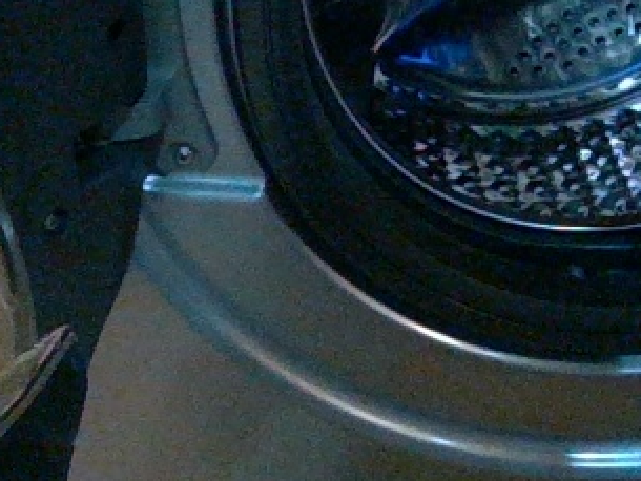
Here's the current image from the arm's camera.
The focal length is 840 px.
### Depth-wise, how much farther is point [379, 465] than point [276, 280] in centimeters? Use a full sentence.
The difference in camera distance, point [379, 465] minus point [276, 280], is 7.0 cm.

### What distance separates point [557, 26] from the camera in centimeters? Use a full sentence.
The camera's distance to point [557, 26] comes out to 70.8 cm.

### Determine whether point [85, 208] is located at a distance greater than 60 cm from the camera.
No

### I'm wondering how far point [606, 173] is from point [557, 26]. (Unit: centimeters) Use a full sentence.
Between point [557, 26] and point [606, 173], the distance is 21.7 cm.

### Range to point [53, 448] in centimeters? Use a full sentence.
Point [53, 448] appears at a camera distance of 9.2 cm.

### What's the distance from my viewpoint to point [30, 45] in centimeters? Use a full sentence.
The range from the camera to point [30, 45] is 28.0 cm.

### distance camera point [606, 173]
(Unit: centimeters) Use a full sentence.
Point [606, 173] sits 54.3 cm from the camera.

